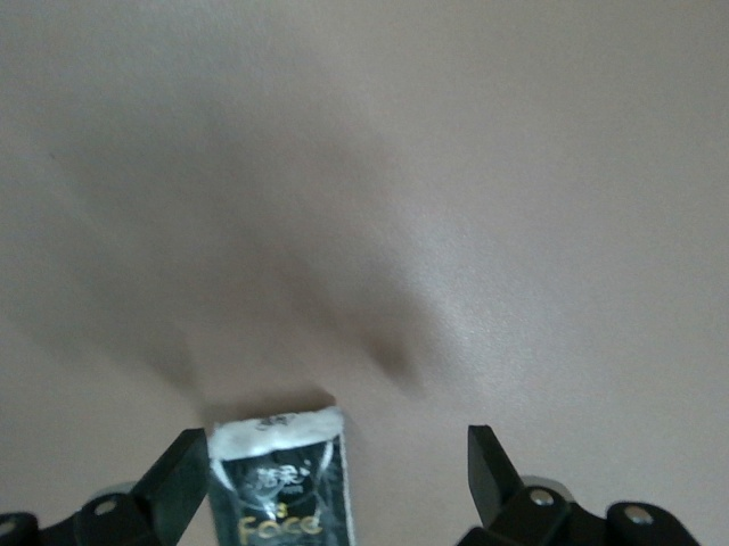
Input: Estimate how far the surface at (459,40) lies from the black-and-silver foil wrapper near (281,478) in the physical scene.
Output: 182 mm
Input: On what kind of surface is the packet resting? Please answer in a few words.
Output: A plain, pale, smooth surface
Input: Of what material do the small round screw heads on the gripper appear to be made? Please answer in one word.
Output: Metal
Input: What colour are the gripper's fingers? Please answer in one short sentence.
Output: The gripper's fingers are black.
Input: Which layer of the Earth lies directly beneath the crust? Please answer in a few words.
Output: The mantle
